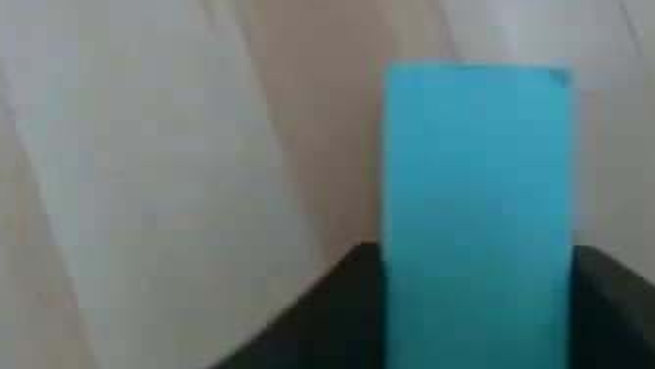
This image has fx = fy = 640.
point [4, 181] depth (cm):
11.2
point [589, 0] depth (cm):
10.2
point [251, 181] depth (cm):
10.7
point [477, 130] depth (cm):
8.6
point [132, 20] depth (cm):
11.0
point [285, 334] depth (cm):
7.3
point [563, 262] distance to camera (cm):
8.4
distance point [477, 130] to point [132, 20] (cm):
6.2
